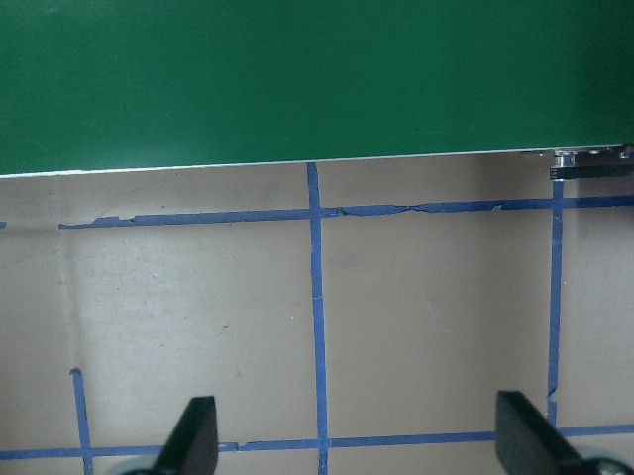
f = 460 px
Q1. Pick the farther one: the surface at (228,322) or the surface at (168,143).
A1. surface at (228,322)

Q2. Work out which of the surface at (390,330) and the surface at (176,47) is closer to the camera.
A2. surface at (176,47)

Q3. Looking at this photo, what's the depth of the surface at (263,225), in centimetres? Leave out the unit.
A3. 45.0

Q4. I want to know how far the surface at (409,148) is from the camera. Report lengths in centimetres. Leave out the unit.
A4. 37.1

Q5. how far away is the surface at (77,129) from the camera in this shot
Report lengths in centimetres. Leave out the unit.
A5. 36.8

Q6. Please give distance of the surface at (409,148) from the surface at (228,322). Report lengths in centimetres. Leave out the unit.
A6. 24.4

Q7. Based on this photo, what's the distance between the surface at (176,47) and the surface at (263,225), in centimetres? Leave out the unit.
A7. 17.3

